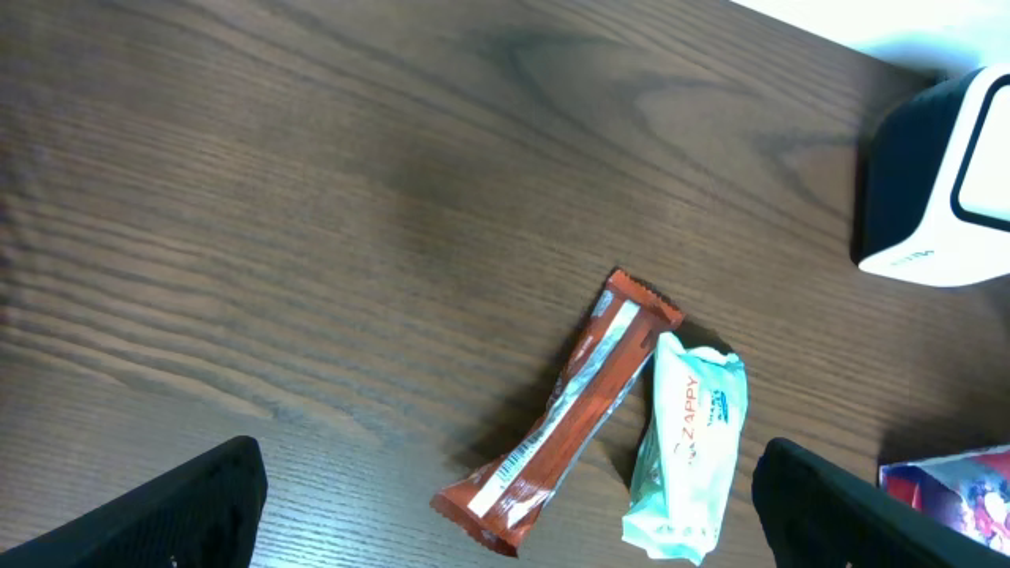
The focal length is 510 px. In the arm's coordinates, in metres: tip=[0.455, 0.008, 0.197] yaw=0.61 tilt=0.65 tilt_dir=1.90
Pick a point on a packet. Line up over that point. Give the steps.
Packet: pixel (682, 480)
Going straight down, the gripper lands at: (431, 402)
Offset right in the picture: about 0.126 m
Offset up in the picture: about -0.037 m
Picture right, in the arm's axes = (cos(yaw), sin(yaw)) = (cos(0.61), sin(0.61)) = (0.820, 0.573)
Picture up, in the arm's axes = (-sin(yaw), cos(yaw)) = (-0.573, 0.820)
Move = offset right * picture right + offset up * picture up = 0.126 * (0.820, 0.573) + (-0.037) * (-0.573, 0.820) = (0.125, 0.042) m
Goal = tip + move = (0.455, 0.008) + (0.125, 0.042) = (0.580, 0.050) m
Length of the move = sqrt(0.125^2 + 0.042^2) = 0.132 m
Lined up before the move (within 0.02 m)? 0.132 >= 0.02, so no
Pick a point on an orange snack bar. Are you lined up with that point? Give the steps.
Orange snack bar: pixel (493, 504)
Going straight down, the gripper lands at: (431, 402)
Offset right in the picture: about 0.029 m
Offset up in the picture: about -0.047 m
Picture right, in the arm's axes = (cos(yaw), sin(yaw)) = (cos(0.61), sin(0.61)) = (0.820, 0.573)
Picture up, in the arm's axes = (-sin(yaw), cos(yaw)) = (-0.573, 0.820)
Move = offset right * picture right + offset up * picture up = 0.029 * (0.820, 0.573) + (-0.047) * (-0.573, 0.820) = (0.051, -0.022) m
Goal = tip + move = (0.455, 0.008) + (0.051, -0.022) = (0.506, -0.014) m
Length of the move = sqrt(0.051^2 + (-0.022)^2) = 0.056 m
Lined up (within 0.02 m)? 0.056 >= 0.02, so no
